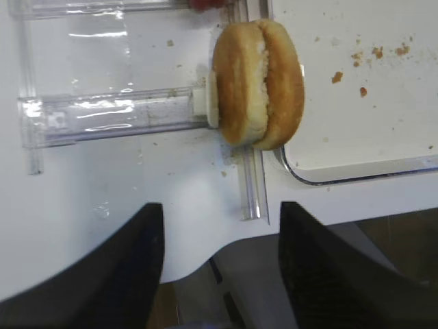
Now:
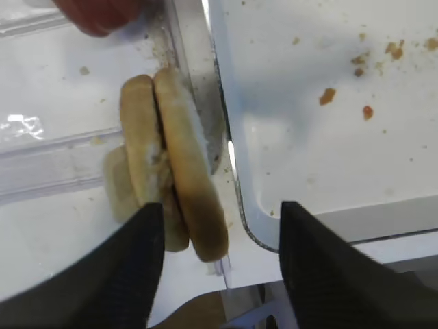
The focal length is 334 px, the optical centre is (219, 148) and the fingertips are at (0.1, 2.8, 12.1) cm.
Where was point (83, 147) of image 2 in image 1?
[159, 97]
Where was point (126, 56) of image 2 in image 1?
[202, 36]
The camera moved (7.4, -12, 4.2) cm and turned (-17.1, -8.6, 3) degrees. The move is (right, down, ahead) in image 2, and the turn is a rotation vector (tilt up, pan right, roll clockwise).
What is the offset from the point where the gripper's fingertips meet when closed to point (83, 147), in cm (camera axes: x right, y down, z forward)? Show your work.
Match in image 1: (159, 97)
Lens distortion: small
With the camera's turn undone = (159, 97) rotated by (17.1, 8.6, -3) degrees = (201, -9)
Parallax in y = -9 - 147 = -156 px
Pixels from centre = -9 - 148 = -157 px
Depth = (focal length · move down - pixels from centre · move ahead) / parallax = (334 · (-12) - (-157) · 4.2) / (-156) = (-4008 - (-659.4)) / (-156) = -3348.6 / (-156) = 21.5 cm
Right of the camera = (x - centre x) · depth / focal length = (83 - 219) · 21.5 / 334 = -8.8 cm
Down from the camera = (y - centre y) · depth / focal length = (147 - 148) · 21.5 / 334 = -0.1 cm
Offset = (right, down, depth) - fingertips = (-8.8, -0.1, 21.5) - (0.1, 2.8, 12.1) = (-8.9, -2.9, 9.4) cm
Between the fingers? no
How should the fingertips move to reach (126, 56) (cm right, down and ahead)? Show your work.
Match in image 1: (202, 36)
Lens distortion: small
With the camera's turn undone = (202, 36) rotated by (17.1, 8.6, -3) degrees = (244, -92)
Parallax in y = -92 - 56 = -148 px
Pixels from centre = -92 - 148 = -240 px
Depth = (focal length · move down - pixels from centre · move ahead) / parallax = (334 · (-12) - (-240) · 4.2) / (-148) = (-4008 - (-1008)) / (-148) = -3000 / (-148) = 20.3 cm
Right of the camera = (x - centre x) · depth / focal length = (126 - 219) · 20.3 / 334 = -5.7 cm
Down from the camera = (y - centre y) · depth / focal length = (56 - 148) · 20.3 / 334 = -5.6 cm
Offset = (right, down, depth) - fingertips = (-5.7, -5.6, 20.3) - (0.1, 2.8, 12.1) = (-5.8, -8.4, 8.2) cm
Between the fingers? no
